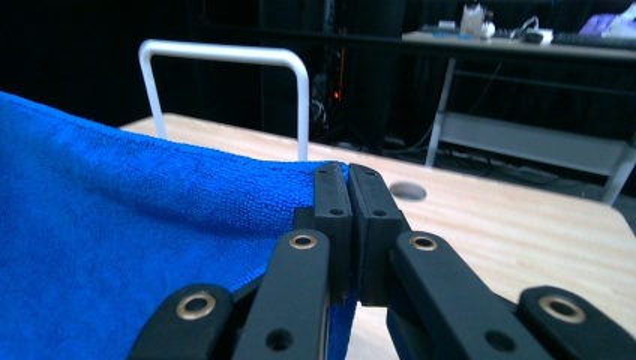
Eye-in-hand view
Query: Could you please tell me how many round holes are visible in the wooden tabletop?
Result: There is one round hole visible in the tabletop.
Query: Camera distance of the cloth at pixel (198, 204)?
Result: approx. 13.7 centimetres
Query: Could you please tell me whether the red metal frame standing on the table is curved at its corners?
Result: The frame is white, not red, and its corners are curved.
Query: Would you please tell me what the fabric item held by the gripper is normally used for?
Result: It is normally used for drying or wiping things.
